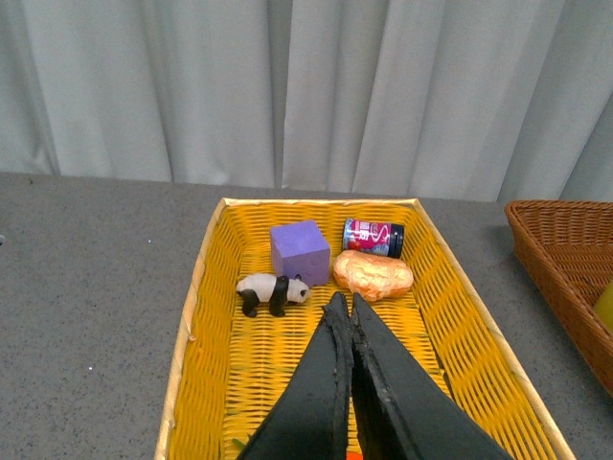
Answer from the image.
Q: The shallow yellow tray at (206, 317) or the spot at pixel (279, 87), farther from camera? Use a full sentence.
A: Looking at the shallow yellow tray at (206, 317) and the spot at pixel (279, 87), the one further back is the spot at pixel (279, 87).
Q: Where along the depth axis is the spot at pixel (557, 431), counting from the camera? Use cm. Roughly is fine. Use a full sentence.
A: The distance from the camera to the spot at pixel (557, 431) is 27 cm.
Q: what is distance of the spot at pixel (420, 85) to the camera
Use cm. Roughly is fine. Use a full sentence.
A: The camera sees the spot at pixel (420, 85) at a depth of 56 cm.
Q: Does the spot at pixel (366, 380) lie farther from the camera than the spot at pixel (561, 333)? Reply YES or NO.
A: NO.
